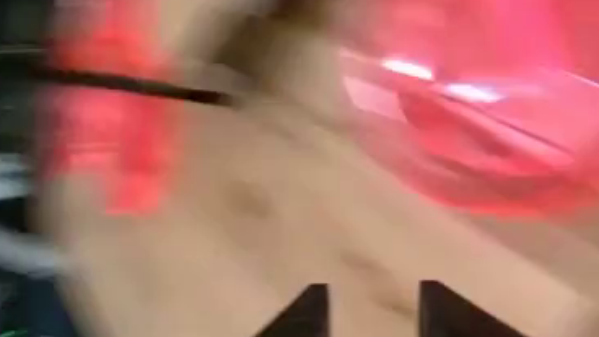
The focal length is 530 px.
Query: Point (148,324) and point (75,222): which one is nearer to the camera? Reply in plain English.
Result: Point (148,324) is nearer.
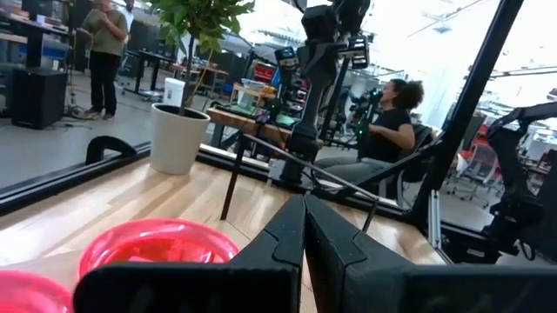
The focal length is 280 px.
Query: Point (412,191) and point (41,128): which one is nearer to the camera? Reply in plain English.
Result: Point (412,191) is nearer.
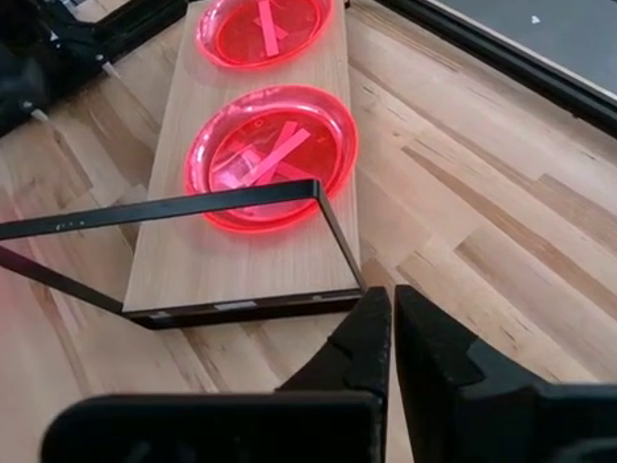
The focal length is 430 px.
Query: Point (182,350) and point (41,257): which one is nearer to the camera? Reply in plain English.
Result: Point (182,350) is nearer.
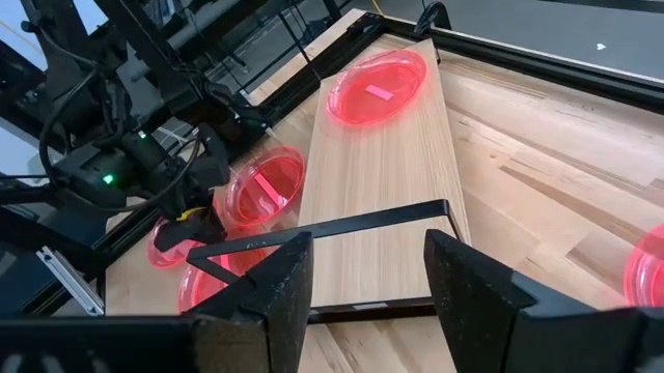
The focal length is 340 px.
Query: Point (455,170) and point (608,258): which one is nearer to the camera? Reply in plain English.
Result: Point (608,258) is nearer.
